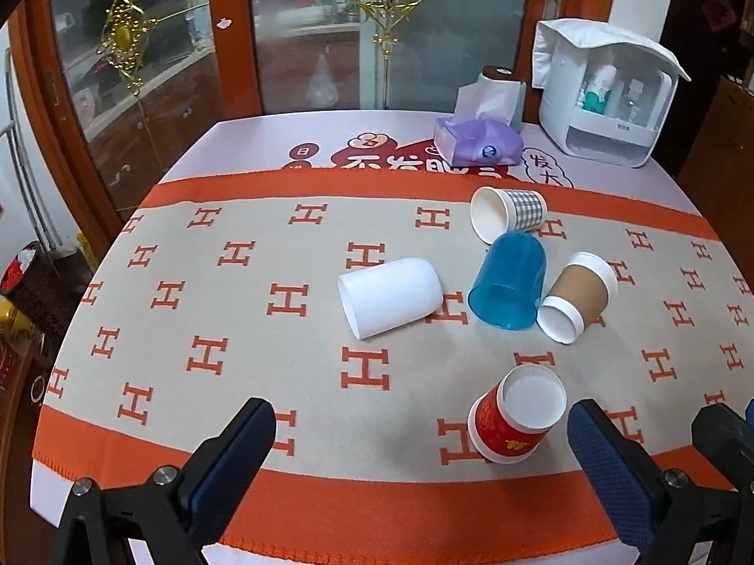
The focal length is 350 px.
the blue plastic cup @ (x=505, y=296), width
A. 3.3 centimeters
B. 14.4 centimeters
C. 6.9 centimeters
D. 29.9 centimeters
C
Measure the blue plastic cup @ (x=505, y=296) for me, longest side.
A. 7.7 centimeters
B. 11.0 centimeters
B
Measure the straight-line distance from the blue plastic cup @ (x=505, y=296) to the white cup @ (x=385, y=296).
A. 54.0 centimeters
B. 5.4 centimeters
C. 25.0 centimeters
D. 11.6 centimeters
D
